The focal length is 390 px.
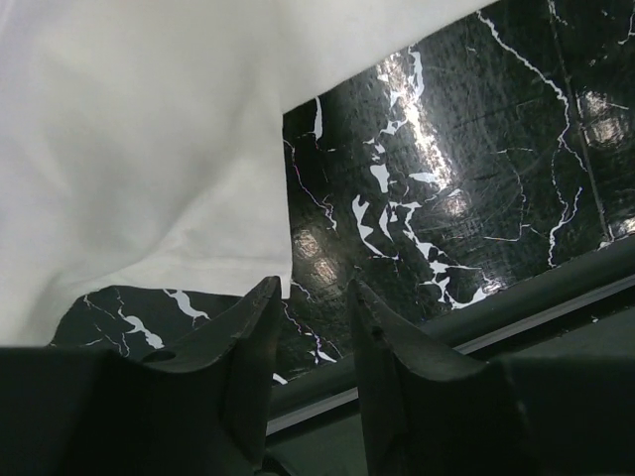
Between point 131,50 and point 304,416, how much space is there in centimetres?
22.0

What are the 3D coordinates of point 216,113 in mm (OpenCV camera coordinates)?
(-39, -49, 147)

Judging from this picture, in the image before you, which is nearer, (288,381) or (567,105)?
(567,105)

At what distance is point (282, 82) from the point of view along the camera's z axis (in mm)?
157

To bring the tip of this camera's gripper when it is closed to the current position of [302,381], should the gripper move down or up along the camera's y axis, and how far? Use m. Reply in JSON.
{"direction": "down", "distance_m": 0.065}

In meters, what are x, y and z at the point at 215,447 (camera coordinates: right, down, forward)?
(-0.019, 0.037, 0.070)

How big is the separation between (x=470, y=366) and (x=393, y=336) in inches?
0.93

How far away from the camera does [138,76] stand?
0.134 m

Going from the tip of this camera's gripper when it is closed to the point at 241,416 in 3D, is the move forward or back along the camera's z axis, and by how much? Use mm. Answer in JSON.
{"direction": "back", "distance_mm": 63}

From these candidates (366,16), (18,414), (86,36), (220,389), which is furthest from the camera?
(366,16)

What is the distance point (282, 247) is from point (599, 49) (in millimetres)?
159

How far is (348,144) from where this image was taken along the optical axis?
0.173m

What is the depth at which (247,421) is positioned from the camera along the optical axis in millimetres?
93

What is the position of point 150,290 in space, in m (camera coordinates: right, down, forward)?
(-0.091, 0.026, 0.207)

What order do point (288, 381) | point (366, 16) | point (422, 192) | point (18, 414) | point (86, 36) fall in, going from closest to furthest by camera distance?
1. point (18, 414)
2. point (86, 36)
3. point (366, 16)
4. point (422, 192)
5. point (288, 381)

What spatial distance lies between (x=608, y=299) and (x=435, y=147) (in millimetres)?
134

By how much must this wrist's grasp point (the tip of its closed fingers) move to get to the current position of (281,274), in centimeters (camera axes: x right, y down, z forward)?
(-1.7, -0.3, 4.9)

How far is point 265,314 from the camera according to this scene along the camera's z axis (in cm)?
11.5

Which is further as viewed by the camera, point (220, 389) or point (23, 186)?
point (23, 186)

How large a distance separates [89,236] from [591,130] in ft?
0.706

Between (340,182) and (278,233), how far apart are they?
0.039 metres

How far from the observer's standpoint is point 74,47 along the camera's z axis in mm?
128

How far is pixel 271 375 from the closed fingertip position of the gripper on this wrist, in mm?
34

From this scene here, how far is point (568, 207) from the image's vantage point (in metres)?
0.184

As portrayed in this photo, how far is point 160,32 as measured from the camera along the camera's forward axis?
128 mm

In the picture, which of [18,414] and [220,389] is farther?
[220,389]

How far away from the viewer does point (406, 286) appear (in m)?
0.204
